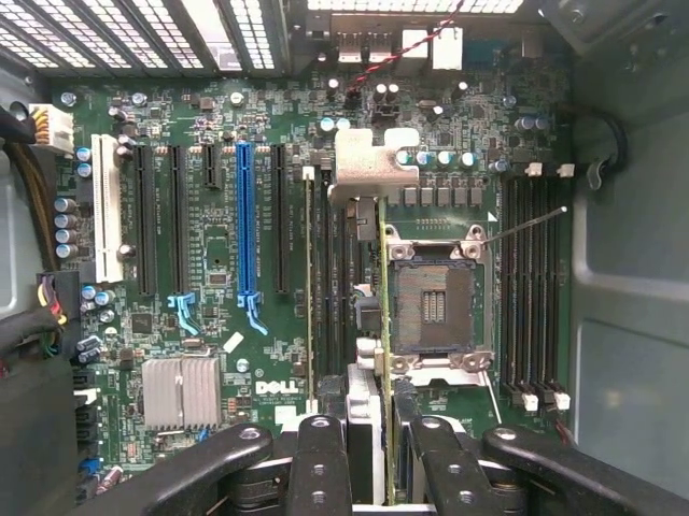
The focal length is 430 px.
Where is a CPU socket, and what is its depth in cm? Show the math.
Pixel: (431, 301)
Edges: (439, 241), (441, 380)
Apparent size = √((441 − 439)² + (380 − 241)²) = 139 px
True size ≈ 8.6 cm
Distance from the camera = focal length × true size / apparent size = 430 × 8.6 / 139 = 26.6 cm
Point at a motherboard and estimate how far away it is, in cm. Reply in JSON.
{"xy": [215, 323], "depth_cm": 26.4}
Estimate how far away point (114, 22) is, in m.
0.193
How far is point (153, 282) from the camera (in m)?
0.257
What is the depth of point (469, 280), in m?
0.270
